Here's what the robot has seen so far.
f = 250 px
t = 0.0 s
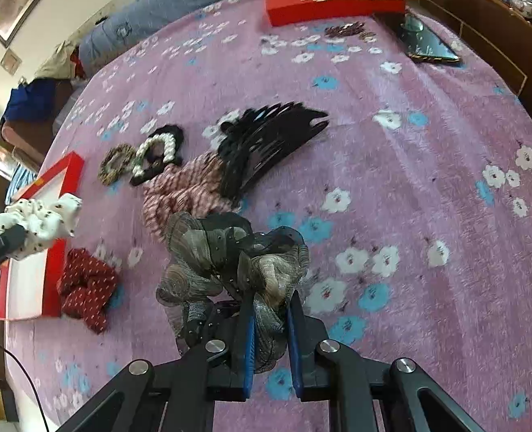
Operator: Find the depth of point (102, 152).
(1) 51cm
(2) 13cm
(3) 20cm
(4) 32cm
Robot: 4
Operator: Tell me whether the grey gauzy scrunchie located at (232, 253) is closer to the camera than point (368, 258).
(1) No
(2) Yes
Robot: 2
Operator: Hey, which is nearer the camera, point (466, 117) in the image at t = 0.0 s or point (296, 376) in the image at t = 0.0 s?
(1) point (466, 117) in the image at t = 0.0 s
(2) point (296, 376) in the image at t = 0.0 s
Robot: 2
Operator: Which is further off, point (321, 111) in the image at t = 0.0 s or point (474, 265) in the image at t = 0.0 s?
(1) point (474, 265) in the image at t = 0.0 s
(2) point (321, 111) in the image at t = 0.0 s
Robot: 2
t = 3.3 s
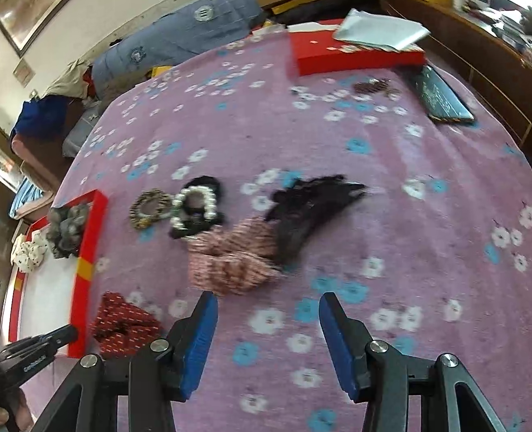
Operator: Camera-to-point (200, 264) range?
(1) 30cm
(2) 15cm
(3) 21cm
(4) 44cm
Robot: 3
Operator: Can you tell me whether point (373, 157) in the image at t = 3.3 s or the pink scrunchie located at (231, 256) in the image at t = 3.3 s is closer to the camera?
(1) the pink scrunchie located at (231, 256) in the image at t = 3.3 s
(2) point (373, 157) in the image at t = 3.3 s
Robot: 1
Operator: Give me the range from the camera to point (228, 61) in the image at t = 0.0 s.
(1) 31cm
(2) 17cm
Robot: 1
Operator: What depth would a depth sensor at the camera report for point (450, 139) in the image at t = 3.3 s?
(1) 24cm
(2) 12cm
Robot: 1
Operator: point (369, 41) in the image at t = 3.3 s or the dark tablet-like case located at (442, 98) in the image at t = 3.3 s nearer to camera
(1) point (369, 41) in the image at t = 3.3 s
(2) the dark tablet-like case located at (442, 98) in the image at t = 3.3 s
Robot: 2
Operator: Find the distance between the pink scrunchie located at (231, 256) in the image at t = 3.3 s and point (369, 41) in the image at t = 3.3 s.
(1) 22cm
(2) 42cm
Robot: 2
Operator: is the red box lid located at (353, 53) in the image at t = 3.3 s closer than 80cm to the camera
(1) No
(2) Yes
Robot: 2
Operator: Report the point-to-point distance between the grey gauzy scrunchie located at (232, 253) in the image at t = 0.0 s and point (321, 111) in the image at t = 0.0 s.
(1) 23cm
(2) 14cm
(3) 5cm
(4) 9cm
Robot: 2
